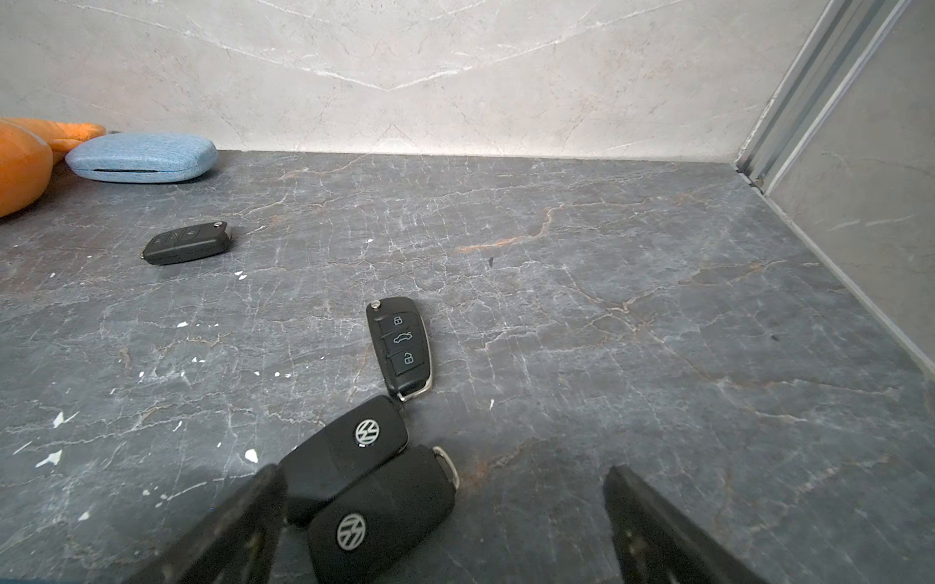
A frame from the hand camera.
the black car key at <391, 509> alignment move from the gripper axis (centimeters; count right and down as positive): -2.7, 6.1
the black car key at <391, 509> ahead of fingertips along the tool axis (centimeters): 2.9
